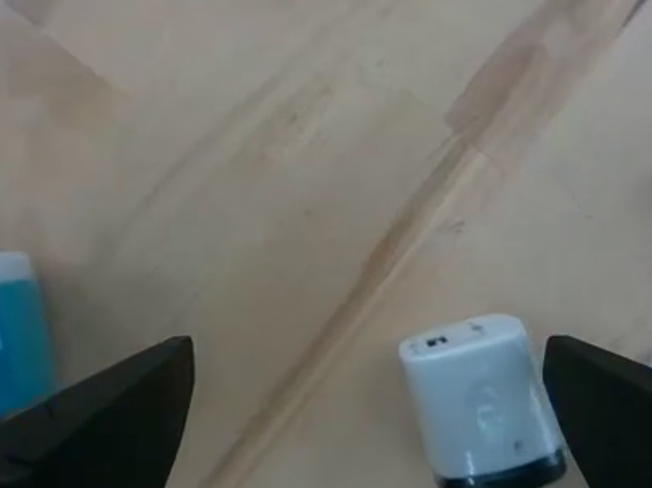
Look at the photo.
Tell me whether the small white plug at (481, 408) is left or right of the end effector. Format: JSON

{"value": "right"}

